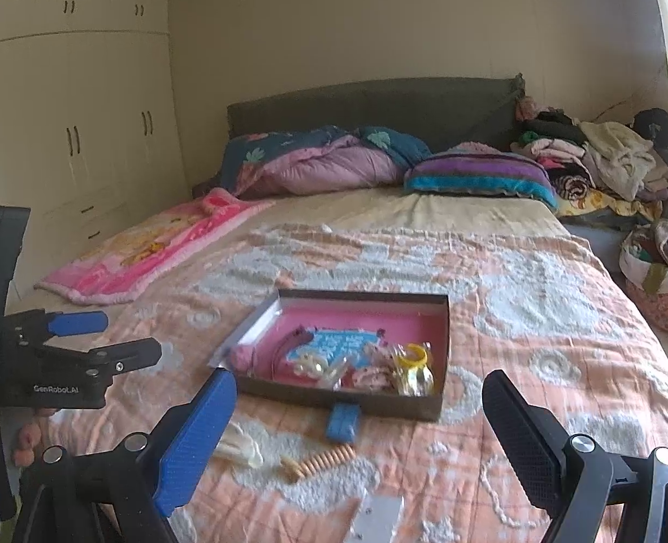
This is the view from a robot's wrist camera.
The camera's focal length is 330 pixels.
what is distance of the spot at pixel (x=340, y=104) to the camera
Depth: 6.9 ft.
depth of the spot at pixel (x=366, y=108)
Around 6.7 ft.
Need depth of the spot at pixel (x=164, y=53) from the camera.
7.7 ft or so.
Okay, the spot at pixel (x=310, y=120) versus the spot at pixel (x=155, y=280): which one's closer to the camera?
I'd say the spot at pixel (x=155, y=280).
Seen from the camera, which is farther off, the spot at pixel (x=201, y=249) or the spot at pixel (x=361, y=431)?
the spot at pixel (x=201, y=249)
